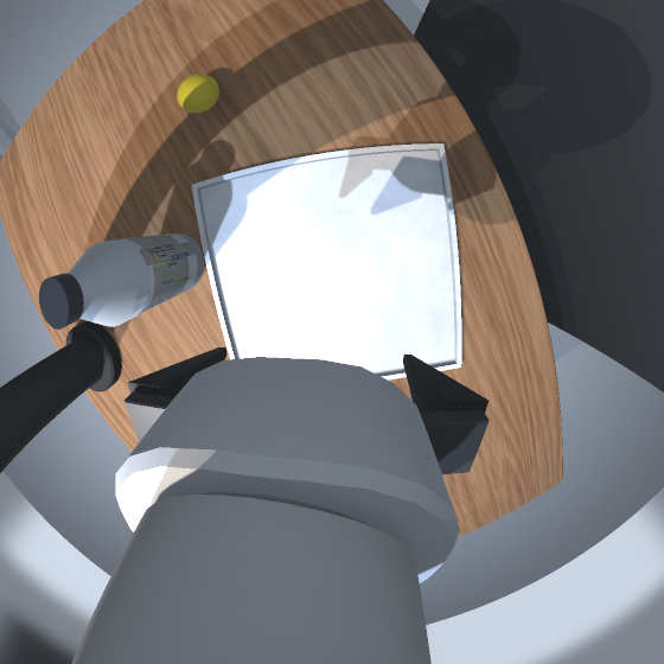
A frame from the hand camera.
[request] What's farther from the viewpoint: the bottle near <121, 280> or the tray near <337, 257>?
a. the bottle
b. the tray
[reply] b
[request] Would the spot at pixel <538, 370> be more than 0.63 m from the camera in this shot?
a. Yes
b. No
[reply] b
